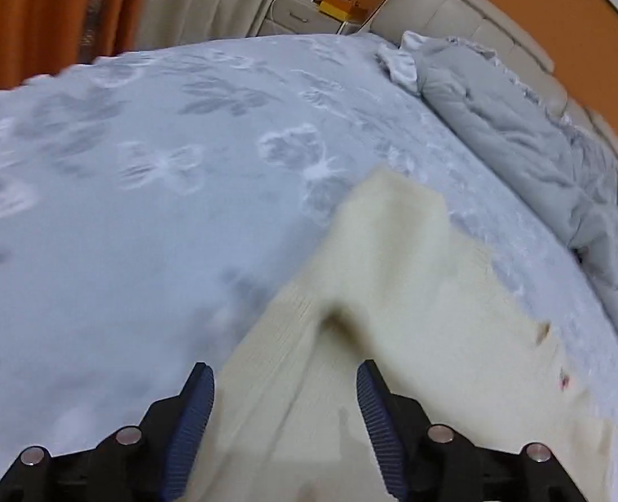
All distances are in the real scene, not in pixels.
Question: How far from the point at (406, 3) is the point at (24, 404)?
Answer: 1.738 m

Question: What depth would a depth sensor at the camera report for the point at (235, 463)?
Answer: 0.131 m

Question: Is distance camera to the point at (283, 190) smaller than 0.2 m?
Answer: No

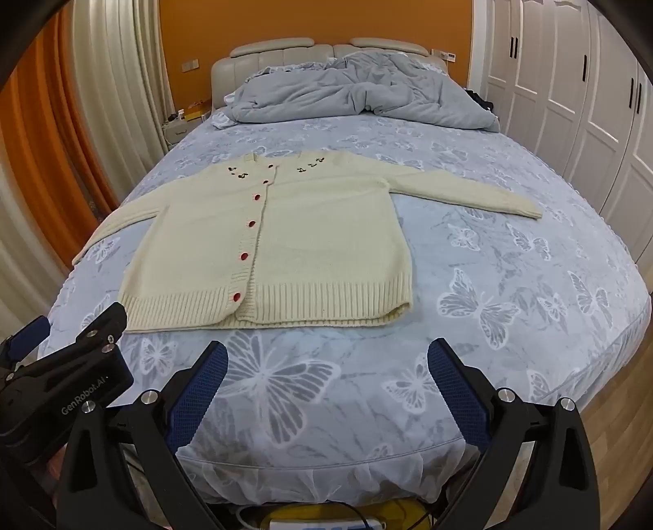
Question: How far from the point at (370, 158) is the point at (512, 408)?
Answer: 0.642 m

Question: What depth would a depth sensor at the camera report for the point at (423, 377)?
Answer: 0.258 m

Question: Is distance camera to the point at (144, 380) smaller than 0.1 m?
Answer: No

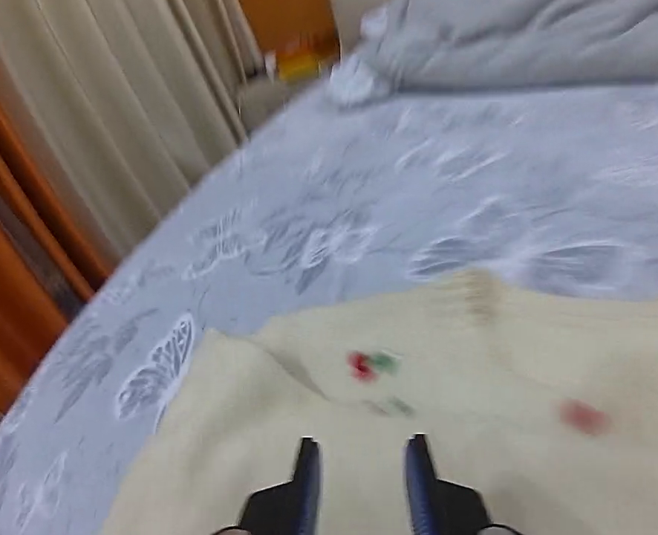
Question: How far from the point at (473, 420) is the point at (138, 232)?
Answer: 1.316 m

Question: What depth would a depth sensor at the camera report for the point at (88, 96)?
Answer: 1.172 m

Question: Is distance camera to the point at (466, 73) smaller than 0.98 m?
Answer: Yes

